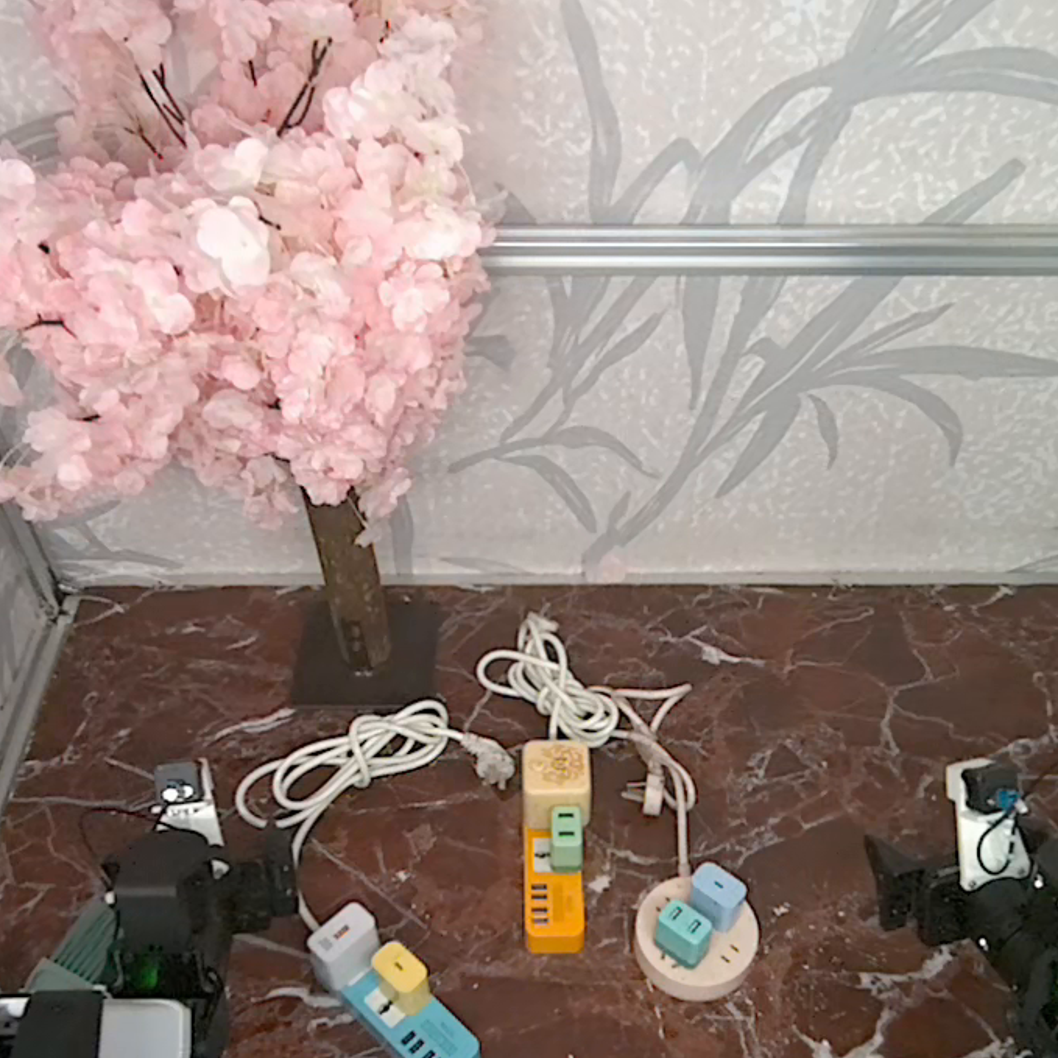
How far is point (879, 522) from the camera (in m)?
1.22
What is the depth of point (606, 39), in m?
0.86
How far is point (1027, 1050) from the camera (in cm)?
73.8
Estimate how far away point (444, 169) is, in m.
0.69
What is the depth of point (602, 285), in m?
1.01
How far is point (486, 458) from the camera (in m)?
1.16
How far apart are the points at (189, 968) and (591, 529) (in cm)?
65.8
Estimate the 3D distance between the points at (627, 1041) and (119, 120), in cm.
80.6
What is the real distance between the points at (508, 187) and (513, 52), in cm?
10.3
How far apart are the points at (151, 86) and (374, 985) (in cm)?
67.0
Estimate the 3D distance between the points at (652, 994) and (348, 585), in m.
0.45
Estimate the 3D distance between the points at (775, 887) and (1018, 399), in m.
0.53
